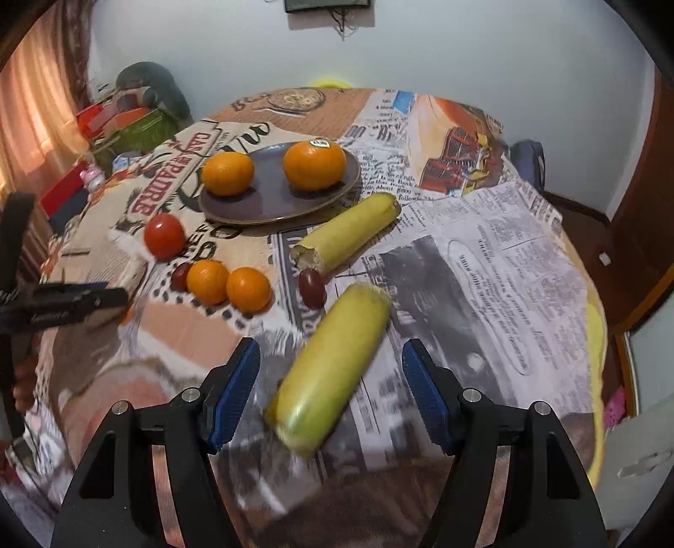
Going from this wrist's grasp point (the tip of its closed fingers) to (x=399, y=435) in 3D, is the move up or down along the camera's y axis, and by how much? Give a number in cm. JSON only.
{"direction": "down", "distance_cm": 5.6}

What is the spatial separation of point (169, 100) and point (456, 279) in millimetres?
1691

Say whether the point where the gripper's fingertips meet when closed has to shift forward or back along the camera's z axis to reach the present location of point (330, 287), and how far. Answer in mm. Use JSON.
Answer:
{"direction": "forward", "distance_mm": 73}

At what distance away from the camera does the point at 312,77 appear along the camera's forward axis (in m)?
1.029

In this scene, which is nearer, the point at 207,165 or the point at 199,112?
the point at 207,165

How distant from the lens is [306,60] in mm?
949

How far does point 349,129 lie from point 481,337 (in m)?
0.435

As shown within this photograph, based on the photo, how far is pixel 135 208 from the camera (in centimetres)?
28.9

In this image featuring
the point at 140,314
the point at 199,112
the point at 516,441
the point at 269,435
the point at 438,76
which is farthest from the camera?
the point at 199,112

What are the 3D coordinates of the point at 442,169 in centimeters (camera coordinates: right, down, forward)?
(14.5, -14.1, 29.0)

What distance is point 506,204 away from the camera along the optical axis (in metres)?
0.252

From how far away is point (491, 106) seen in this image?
36.26 inches

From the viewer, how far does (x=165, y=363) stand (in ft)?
0.509

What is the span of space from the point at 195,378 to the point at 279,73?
143.6cm

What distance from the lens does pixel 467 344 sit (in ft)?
0.524

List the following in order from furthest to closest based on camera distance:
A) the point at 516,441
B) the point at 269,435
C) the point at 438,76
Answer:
the point at 438,76 → the point at 269,435 → the point at 516,441

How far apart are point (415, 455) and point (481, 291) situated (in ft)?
0.446

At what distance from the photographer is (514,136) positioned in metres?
1.002

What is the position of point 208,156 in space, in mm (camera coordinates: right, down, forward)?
(-213, -218, 389)

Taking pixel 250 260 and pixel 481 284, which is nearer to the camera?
pixel 481 284

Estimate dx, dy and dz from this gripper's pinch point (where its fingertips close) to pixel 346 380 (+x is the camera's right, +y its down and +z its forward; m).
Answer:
(0.008, 0.017, 0.002)

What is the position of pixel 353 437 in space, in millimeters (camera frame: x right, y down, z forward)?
(14, 92, 132)

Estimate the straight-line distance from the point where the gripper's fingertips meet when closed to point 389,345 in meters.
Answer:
0.057

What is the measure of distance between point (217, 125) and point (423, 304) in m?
0.532

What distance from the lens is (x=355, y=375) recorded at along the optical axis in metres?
0.137

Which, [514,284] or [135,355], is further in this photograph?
[514,284]

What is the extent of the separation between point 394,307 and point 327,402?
9.2 centimetres
